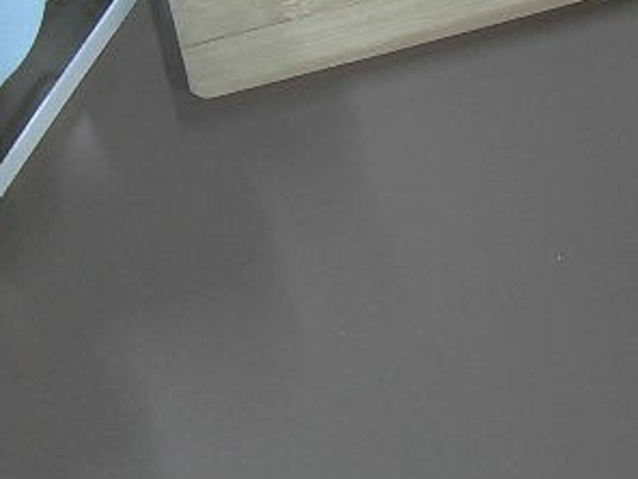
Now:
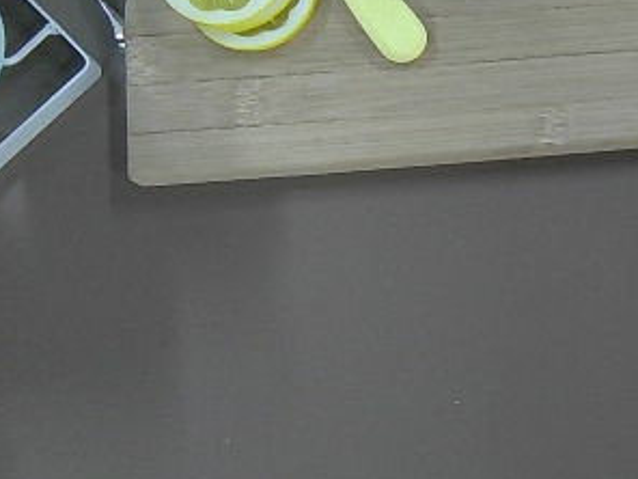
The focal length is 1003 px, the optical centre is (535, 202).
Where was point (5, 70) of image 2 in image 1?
[47, 4]
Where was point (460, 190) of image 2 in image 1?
[523, 46]
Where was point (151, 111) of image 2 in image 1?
[199, 20]
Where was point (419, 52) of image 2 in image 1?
out of view
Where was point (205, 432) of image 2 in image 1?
[319, 327]
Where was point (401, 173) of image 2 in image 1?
[461, 39]
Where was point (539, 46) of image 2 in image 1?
out of view
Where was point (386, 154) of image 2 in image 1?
[443, 21]
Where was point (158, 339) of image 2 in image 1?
[254, 246]
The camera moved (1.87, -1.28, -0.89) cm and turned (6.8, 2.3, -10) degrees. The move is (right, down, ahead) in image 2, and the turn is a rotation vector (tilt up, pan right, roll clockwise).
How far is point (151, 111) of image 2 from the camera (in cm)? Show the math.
In image 1: (199, 20)
Lens distortion: small
Without the rotation = (199, 20) rotated by (-6.8, -2.3, 10) degrees = (187, 80)
Shift in x = 187 − 151 = 36 px
Pixels from centre = 187 − 535 = -348 px
Depth = (focal length × move right − pixels from centre × move ahead) ÷ shift = (1003 × 1.87 − (-348) × (-0.89)) ÷ 36 = (1875.61 − 309.72) ÷ 36 = 1565.89 ÷ 36 = 43.5 cm
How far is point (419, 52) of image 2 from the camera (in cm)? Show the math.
In image 1: out of view, so can't triangulate
Estimated depth ≈ 44.5 cm
